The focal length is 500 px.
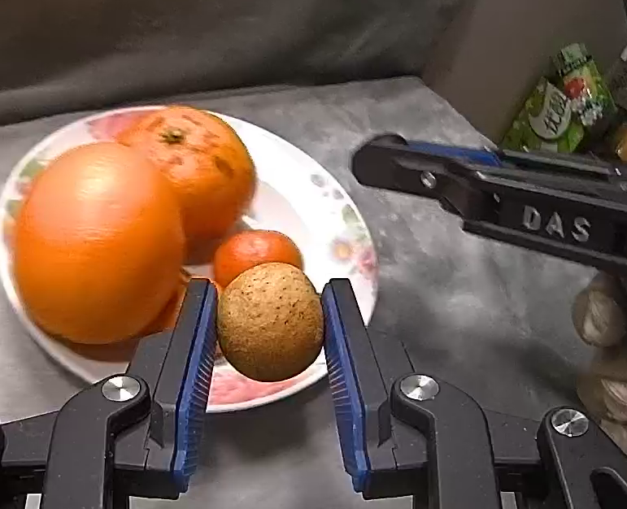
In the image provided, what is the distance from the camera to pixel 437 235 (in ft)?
1.067

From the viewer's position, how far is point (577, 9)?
62.9 cm

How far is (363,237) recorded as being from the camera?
257mm

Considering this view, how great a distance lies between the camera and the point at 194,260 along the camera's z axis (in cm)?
24.0

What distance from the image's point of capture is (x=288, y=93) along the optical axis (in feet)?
1.249

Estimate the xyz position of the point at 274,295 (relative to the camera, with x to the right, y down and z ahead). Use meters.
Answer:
(-0.009, 0.010, 0.115)

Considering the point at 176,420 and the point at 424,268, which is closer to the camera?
the point at 176,420

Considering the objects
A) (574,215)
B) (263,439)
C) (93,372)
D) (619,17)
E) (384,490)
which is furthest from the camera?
(619,17)

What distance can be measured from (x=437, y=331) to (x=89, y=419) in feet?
0.726

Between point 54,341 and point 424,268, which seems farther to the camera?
point 424,268

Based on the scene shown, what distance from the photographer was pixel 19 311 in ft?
0.536

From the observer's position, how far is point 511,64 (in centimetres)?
63.8

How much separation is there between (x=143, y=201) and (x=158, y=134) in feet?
0.212

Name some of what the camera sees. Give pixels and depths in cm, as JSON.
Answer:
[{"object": "floral plate", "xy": [337, 210], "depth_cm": 26.8}, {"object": "round brown fruit", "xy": [270, 320], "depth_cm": 11.2}]

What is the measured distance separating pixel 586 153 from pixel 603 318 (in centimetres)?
69.4

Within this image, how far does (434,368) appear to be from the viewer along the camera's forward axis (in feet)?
0.820

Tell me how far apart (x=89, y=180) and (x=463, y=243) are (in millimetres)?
249

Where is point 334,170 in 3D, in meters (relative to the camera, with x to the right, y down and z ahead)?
(0.015, -0.057, 0.336)
